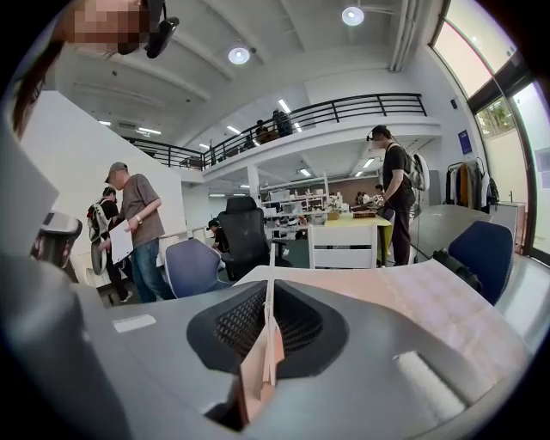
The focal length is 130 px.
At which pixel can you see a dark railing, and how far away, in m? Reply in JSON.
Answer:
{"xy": [344, 111], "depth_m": 2.561}

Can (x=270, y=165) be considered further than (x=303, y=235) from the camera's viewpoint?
Yes

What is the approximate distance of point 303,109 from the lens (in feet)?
9.611

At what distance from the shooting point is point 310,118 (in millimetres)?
2958

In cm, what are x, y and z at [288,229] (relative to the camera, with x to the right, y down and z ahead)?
(39.5, 31.3, 356.7)

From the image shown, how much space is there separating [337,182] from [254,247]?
6.706 meters

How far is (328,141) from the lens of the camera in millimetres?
2709

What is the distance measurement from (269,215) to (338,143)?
2662 millimetres

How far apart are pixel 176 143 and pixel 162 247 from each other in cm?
666.1

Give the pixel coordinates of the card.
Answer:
(271, 257)

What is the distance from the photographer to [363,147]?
3.125 meters

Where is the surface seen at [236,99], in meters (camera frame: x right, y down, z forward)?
(-1.384, -4.404, 3.731)

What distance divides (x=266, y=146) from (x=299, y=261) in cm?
303.1

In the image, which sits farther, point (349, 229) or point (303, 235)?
point (303, 235)

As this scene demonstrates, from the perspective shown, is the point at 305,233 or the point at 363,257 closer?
the point at 363,257

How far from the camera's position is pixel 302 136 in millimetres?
2870

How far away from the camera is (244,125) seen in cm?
602.5

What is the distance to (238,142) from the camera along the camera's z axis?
14.812 feet

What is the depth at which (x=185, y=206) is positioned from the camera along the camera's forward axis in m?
5.077
